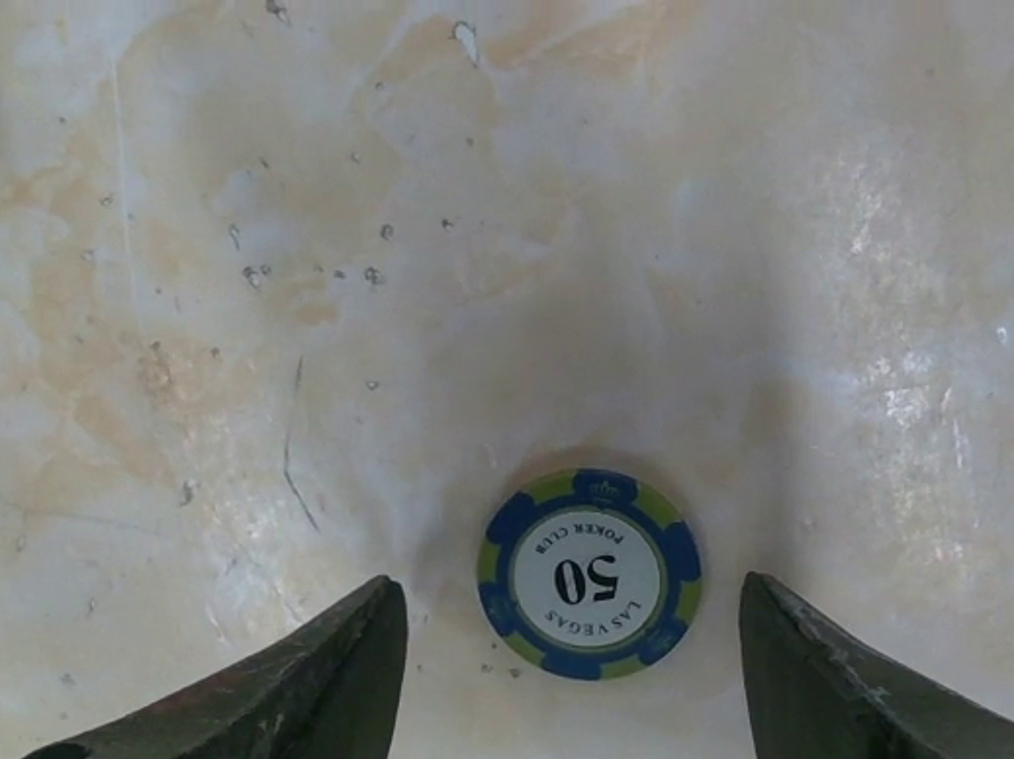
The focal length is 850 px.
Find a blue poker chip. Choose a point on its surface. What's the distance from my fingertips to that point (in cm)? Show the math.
Where the fingertips would meet: pixel (573, 592), depth ≈ 14.9 cm
Blue poker chip: pixel (592, 578), depth ≈ 15.2 cm
Ahead = object depth - fingertip depth = 15.2 - 14.9 = 0.3 cm
Right of the fingertips ≈ 0.3 cm
Down from the fingertips ≈ -0.2 cm
Distance = √(ahead² + right² + down²) = √(0.3² + 0.3² + (-0.2)²) = 0.5 cm
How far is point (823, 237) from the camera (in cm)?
13.3
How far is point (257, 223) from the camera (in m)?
0.140
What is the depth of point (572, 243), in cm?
13.7
